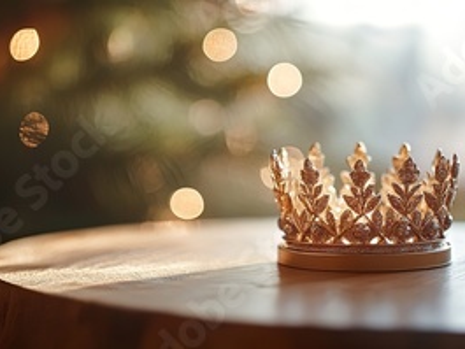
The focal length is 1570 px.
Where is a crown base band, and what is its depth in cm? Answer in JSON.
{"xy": [364, 260], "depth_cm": 134.4}
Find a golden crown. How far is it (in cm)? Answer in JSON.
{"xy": [364, 213], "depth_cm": 137.8}
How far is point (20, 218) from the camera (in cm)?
175.3
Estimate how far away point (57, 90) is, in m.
1.794
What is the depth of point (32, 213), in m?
1.772
